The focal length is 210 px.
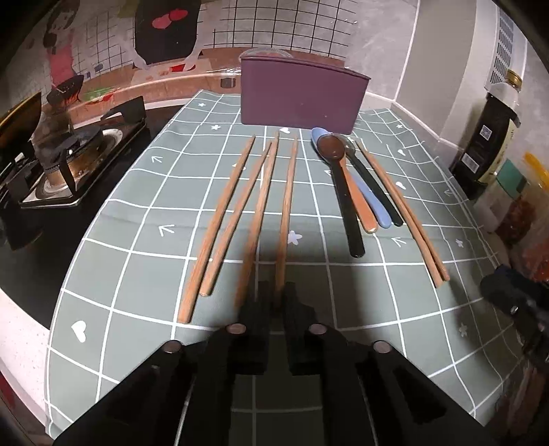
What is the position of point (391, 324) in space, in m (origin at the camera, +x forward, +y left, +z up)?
(0.121, -0.081, -0.064)

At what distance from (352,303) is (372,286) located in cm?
2.2

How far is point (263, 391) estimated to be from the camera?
9.2cm

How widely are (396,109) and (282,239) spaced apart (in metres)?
0.453

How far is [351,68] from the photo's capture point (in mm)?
341

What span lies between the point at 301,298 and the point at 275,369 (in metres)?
0.049

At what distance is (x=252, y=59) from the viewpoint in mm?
203

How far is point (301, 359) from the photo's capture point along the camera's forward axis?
0.218 ft

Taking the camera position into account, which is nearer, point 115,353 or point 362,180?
point 115,353

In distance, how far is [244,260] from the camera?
0.469 ft

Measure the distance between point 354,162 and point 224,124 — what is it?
0.194m

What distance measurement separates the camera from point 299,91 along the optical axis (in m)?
0.245

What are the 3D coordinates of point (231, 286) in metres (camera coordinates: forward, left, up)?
(0.131, 0.028, -0.035)

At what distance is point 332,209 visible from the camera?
0.185 metres

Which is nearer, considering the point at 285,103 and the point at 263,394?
the point at 263,394

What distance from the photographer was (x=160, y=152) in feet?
0.698

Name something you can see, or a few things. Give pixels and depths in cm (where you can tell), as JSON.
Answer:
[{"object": "green checked mat", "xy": [137, 274], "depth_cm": 12.5}, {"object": "purple utensil holder", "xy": [302, 92], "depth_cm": 24.5}, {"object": "gas stove", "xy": [65, 164]}]

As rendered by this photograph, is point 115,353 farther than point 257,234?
No
